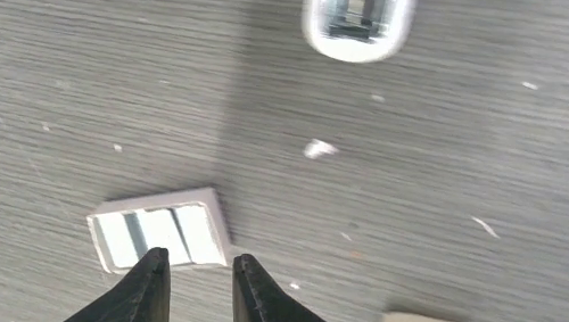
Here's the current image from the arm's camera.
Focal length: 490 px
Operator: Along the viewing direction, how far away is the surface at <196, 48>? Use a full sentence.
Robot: The surface at <196, 48> sits 179 millimetres from the camera.
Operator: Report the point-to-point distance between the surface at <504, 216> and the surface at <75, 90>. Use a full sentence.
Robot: The direct distance between the surface at <504, 216> and the surface at <75, 90> works out to 168 millimetres.
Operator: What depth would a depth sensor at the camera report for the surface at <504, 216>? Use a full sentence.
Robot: The range from the camera to the surface at <504, 216> is 184 millimetres.
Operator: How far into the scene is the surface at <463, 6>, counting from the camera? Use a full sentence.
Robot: In camera coordinates, the surface at <463, 6> has a depth of 161 millimetres.
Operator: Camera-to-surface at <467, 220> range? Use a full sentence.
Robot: The surface at <467, 220> has a depth from the camera of 186 millimetres.
